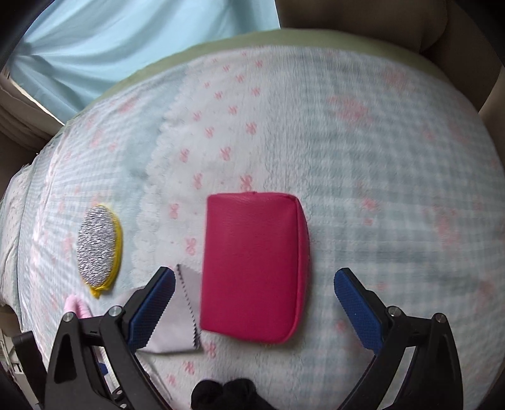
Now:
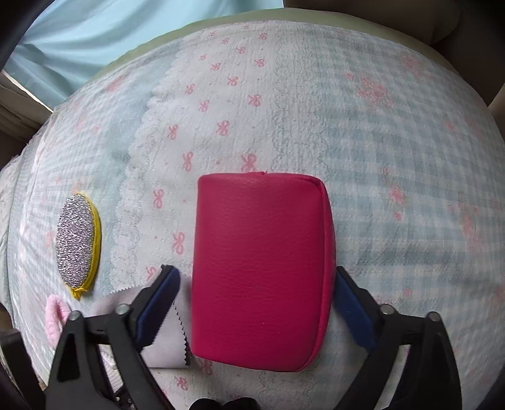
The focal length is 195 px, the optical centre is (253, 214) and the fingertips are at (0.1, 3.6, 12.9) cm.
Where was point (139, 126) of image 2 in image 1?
[154, 148]
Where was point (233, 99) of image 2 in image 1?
[234, 127]
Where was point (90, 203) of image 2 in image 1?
[112, 214]
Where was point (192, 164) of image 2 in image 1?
[201, 183]
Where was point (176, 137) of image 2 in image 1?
[187, 160]
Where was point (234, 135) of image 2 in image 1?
[235, 159]
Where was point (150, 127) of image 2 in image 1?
[164, 150]
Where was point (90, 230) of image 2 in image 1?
[113, 236]
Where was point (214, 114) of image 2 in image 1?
[218, 140]
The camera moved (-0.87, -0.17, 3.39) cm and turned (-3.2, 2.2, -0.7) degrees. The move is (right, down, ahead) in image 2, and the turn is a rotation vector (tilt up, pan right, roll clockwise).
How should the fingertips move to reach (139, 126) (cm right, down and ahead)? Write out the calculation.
In image 1: (154, 148)
Lens distortion: too large to triangulate
Depth: about 16.1 cm
Right of the camera: about -11.8 cm
Down from the camera: about -9.1 cm
Offset = (right, down, depth) - fingertips = (-11.8, -9.1, 16.1) - (0.1, 3.6, 12.9) = (-11.9, -12.7, 3.2) cm
Between the fingers? no
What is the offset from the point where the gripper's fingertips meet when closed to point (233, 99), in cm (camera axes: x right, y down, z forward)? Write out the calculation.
In image 1: (234, 127)
Lens distortion: too large to triangulate
Depth: about 14.3 cm
Right of the camera: about -1.6 cm
Down from the camera: about -9.7 cm
Offset = (right, down, depth) - fingertips = (-1.6, -9.7, 14.3) - (0.1, 3.6, 12.9) = (-1.7, -13.3, 1.4) cm
Between the fingers? no
